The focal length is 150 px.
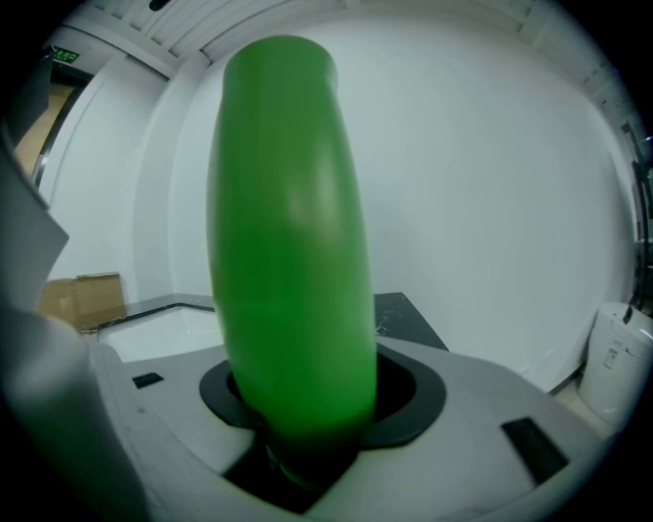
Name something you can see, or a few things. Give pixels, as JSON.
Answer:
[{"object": "green cleaner bottle", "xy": [292, 233]}]

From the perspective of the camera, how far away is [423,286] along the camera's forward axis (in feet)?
1.120

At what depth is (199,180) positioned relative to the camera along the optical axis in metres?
0.510

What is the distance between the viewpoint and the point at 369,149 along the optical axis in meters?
0.354

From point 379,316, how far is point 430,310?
20.8 cm

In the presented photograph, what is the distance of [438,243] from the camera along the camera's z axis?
1.074ft

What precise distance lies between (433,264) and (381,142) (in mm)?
349

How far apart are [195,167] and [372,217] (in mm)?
786

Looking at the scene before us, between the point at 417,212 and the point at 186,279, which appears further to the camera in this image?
the point at 186,279

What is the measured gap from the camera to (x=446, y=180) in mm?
310

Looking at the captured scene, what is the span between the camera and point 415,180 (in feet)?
1.087

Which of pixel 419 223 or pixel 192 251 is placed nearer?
pixel 419 223

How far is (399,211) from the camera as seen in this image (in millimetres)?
348

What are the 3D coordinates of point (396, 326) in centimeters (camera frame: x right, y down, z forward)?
(10.2, 9.5, 19.6)

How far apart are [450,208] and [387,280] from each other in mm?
247

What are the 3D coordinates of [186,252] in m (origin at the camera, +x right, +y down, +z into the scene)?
(-0.608, -0.031, 0.548)

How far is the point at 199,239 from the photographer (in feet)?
1.704
